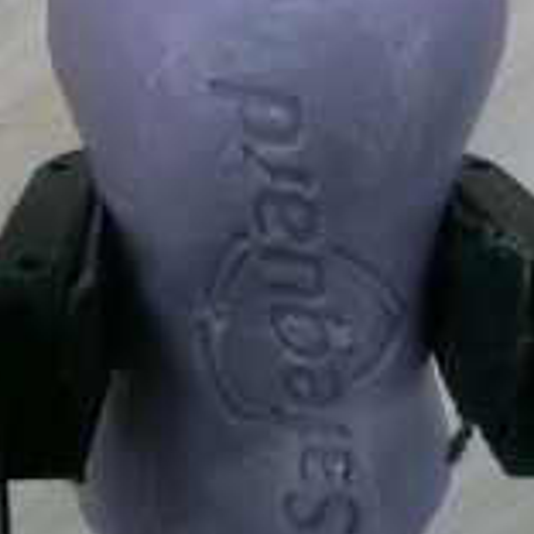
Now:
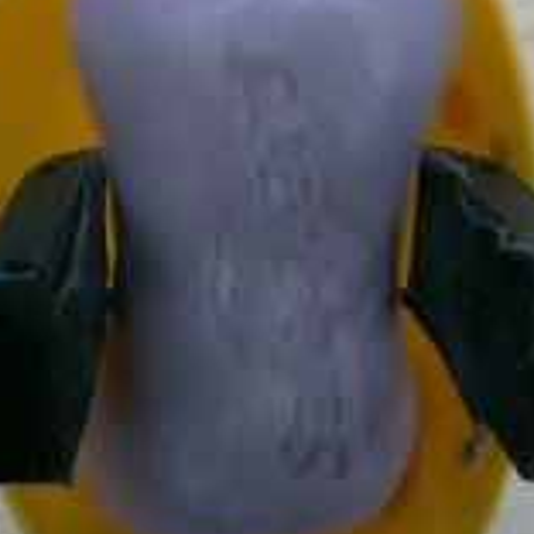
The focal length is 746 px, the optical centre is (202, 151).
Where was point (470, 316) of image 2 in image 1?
on the gripper
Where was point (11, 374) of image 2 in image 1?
on the gripper
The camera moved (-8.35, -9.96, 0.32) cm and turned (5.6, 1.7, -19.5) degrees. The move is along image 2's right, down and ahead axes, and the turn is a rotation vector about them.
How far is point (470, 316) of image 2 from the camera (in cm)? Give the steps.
In image 1: it moves with the camera, so can't triangulate
Depth ≈ 8.4 cm
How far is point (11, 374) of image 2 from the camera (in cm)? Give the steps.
In image 1: it moves with the camera, so can't triangulate
Depth ≈ 7.2 cm
